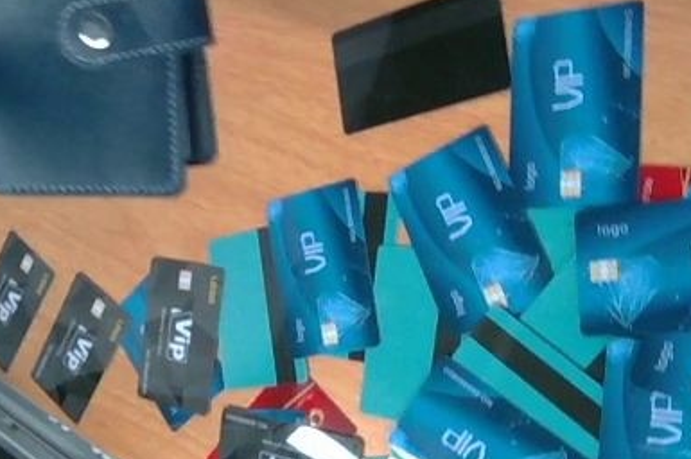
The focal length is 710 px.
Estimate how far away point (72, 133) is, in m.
0.231
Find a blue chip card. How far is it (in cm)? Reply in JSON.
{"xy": [578, 60], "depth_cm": 30.2}
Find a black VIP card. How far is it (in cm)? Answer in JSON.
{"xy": [20, 280], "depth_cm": 47.8}
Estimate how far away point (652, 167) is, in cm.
29.1
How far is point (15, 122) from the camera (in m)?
0.231
